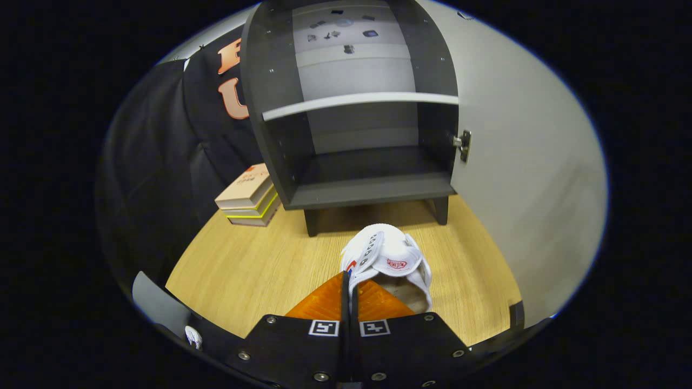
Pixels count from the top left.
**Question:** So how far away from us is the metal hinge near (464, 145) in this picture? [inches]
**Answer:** ~9.4 inches

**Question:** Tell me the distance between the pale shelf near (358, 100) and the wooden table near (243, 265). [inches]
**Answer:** ~18.6 inches

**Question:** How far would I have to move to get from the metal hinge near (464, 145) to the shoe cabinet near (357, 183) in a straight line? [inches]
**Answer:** ~9.1 inches

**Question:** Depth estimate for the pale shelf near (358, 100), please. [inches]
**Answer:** ~9.1 inches

